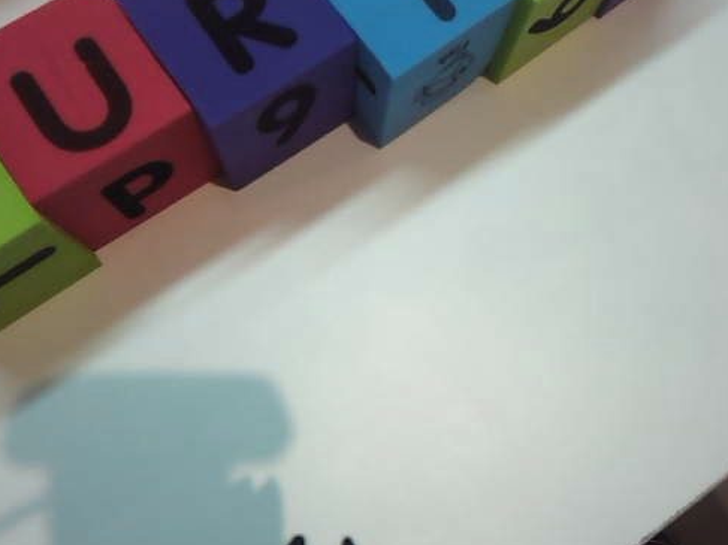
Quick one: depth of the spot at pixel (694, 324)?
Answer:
Approx. 238 mm
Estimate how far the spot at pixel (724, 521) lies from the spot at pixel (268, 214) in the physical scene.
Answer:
Approx. 1138 mm
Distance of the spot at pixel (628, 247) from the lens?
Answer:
Approx. 244 mm
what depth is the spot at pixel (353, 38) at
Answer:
Approx. 202 mm
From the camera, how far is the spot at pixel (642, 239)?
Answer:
Approx. 245 mm
